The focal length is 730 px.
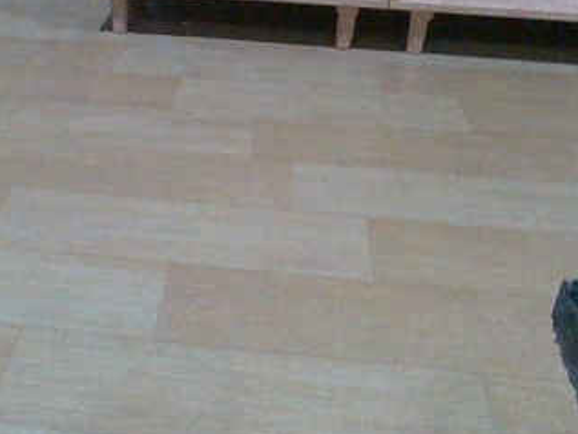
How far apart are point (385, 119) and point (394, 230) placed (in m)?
0.299

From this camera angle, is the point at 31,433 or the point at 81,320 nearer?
the point at 31,433

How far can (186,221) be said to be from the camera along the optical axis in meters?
0.945

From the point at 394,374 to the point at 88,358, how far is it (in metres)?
0.317

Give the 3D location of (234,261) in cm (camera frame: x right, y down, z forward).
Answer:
(-6.8, 5.3, 89.2)

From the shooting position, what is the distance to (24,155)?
103.9 cm

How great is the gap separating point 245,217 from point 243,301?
6.06 inches

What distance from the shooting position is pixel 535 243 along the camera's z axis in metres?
0.978

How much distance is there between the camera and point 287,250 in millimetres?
921

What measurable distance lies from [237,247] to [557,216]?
0.439 m

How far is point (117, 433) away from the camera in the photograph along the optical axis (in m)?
0.688

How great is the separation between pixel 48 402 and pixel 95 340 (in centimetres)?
8.8

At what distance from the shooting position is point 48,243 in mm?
885

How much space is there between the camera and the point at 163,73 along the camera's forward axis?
4.218 ft

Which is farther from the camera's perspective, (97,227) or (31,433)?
(97,227)

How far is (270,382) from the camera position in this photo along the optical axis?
2.488 ft

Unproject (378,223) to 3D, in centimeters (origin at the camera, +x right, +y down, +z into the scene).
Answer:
(11.5, 0.7, 98.1)

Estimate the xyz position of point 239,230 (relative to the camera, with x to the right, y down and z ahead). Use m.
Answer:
(-0.064, 0.017, 0.941)

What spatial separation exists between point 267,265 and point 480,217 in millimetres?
309

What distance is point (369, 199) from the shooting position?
3.363 ft
